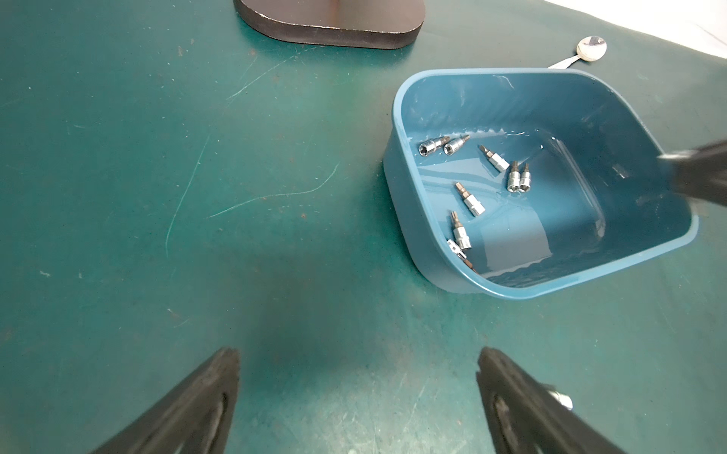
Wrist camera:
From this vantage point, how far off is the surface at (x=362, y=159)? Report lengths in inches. 9.0
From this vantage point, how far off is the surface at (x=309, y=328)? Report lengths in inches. 6.8
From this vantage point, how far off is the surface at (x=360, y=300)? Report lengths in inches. 7.3
